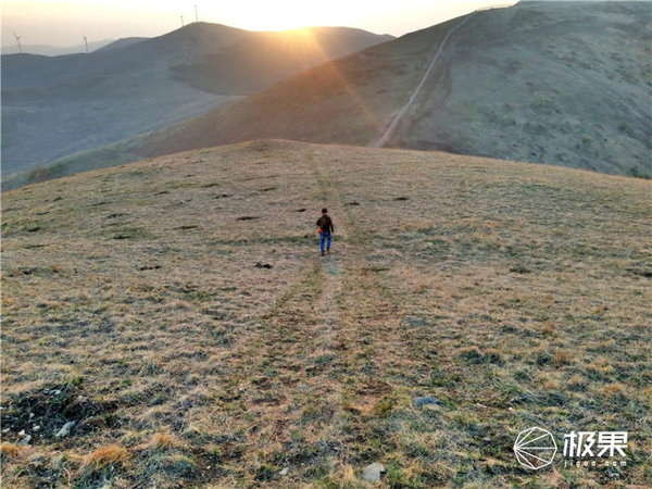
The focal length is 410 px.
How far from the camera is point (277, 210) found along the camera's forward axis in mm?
29781

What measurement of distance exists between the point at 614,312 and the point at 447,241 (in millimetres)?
9471

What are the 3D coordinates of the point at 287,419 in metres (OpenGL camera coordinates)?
(-0.87, -3.98, -9.37)

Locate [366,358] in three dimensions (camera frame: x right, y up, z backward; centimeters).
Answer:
(116, -322, -1174)

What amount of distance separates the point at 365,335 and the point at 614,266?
1393cm

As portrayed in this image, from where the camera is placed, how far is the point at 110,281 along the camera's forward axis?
742 inches

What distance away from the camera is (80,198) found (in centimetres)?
3775

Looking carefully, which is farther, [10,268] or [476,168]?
[476,168]

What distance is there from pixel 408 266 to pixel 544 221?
1178 centimetres

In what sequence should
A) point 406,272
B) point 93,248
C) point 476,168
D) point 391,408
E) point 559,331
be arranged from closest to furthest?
point 391,408 → point 559,331 → point 406,272 → point 93,248 → point 476,168

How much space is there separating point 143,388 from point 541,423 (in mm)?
9496

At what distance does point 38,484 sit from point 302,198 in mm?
25552

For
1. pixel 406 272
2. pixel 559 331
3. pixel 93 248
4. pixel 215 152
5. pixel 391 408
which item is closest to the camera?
pixel 391 408

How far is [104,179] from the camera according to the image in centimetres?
4416

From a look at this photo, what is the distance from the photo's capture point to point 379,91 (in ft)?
262

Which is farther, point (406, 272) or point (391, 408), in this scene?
point (406, 272)

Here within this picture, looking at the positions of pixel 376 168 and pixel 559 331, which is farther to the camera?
pixel 376 168

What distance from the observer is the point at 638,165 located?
5772 centimetres

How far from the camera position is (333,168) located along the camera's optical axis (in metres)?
39.9

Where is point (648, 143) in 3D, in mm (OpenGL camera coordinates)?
(50307, 15694, -64562)

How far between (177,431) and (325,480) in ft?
11.5

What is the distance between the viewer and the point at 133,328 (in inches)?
551

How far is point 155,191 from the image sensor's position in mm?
37250
